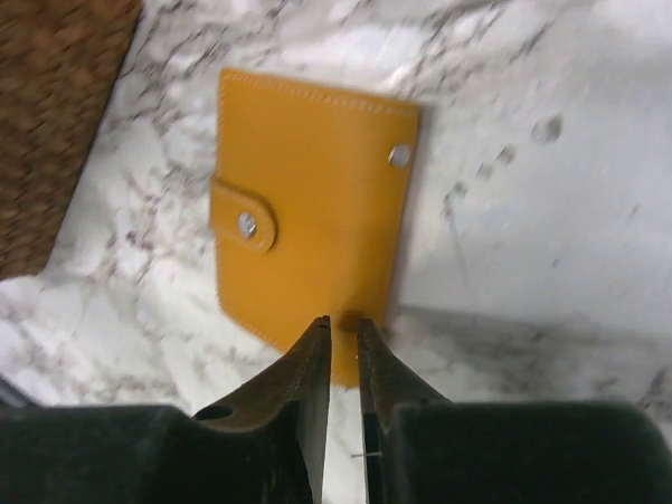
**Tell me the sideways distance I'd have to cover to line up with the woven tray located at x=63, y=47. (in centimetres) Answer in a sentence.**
The side offset from the fingertips to the woven tray located at x=63, y=47 works out to 12.0 centimetres to the left.

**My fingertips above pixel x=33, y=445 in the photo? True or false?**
True.

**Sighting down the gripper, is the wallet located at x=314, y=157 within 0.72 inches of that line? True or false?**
False

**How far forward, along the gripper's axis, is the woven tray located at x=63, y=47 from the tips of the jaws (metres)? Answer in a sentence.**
The along-axis distance from the fingertips to the woven tray located at x=63, y=47 works out to 0.110 metres.

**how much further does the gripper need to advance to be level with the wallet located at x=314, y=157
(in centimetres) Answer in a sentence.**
Measured along the approach axis, the fingertips are short of the wallet located at x=314, y=157 by 3.9 centimetres.

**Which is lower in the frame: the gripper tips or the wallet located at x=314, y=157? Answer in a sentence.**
In the frame, the gripper tips appear lower than the wallet located at x=314, y=157.

